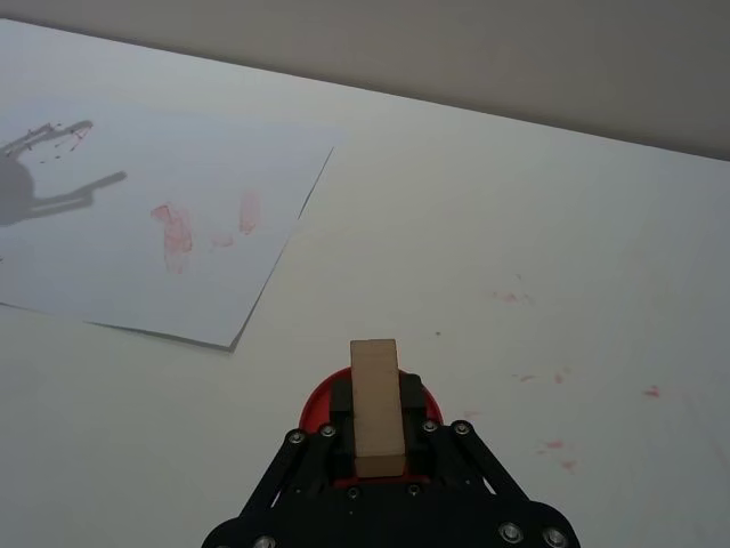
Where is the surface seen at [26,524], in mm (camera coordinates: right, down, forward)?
(-145, 107, 189)

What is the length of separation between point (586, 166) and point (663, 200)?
0.055 meters

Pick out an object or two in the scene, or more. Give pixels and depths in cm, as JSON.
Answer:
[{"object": "stamp", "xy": [376, 405], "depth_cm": 15.3}, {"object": "white table", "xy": [513, 228], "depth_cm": 29.4}]

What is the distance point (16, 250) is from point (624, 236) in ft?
1.284

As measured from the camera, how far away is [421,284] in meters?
0.268

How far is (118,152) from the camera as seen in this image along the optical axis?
0.337 m

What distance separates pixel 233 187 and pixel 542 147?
231mm

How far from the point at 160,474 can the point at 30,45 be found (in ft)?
1.458

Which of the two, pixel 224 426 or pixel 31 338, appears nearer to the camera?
pixel 224 426

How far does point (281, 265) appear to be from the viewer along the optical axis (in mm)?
277

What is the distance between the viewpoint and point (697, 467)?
0.675ft

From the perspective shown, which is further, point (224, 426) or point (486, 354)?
point (486, 354)

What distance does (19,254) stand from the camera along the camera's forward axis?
0.924 feet

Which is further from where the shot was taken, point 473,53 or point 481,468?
point 473,53

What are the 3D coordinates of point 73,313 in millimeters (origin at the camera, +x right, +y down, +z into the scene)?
(-169, 23, 255)

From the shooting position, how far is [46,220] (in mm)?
297

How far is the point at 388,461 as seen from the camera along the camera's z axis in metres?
0.144

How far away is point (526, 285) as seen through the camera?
268mm
